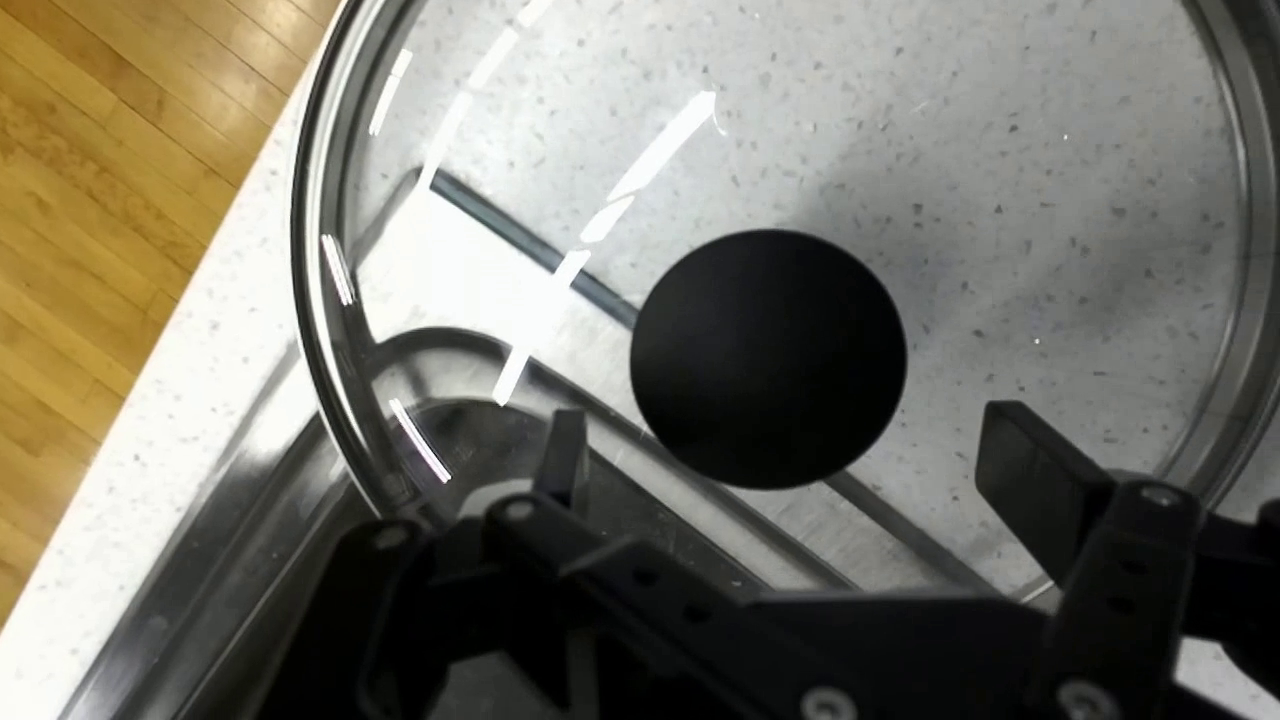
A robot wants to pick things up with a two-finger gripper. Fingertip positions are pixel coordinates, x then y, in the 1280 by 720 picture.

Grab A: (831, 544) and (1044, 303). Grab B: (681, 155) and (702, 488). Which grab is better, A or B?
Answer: B

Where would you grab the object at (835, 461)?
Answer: [[604, 338], [932, 316]]

